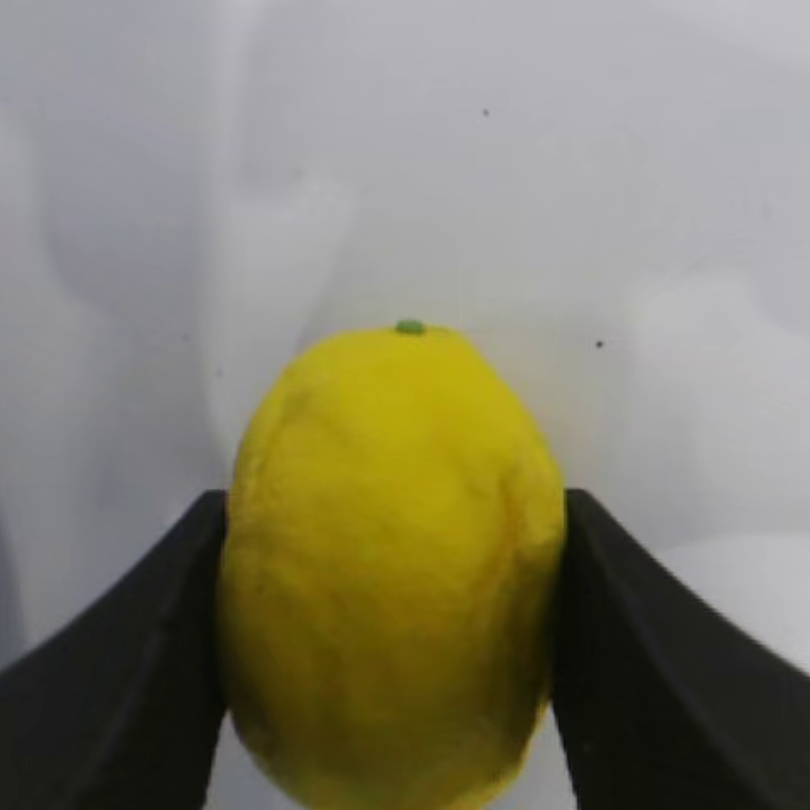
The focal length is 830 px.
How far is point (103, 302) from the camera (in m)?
0.15
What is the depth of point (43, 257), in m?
0.16
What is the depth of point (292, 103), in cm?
13.9
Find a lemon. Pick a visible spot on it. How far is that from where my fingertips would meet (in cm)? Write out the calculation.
Where the fingertips would meet: pixel (390, 547), depth ≈ 12.1 cm
Lemon: pixel (392, 547), depth ≈ 9.4 cm
Ahead = object depth - fingertip depth = 9.4 - 12.1 = -2.7 cm
Right of the fingertips ≈ 0.0 cm
Down from the fingertips ≈ -0.6 cm
Total distance = √(ahead² + right² + down²) = √((-2.7)² + 0.0² + (-0.6)²) = 2.8 cm
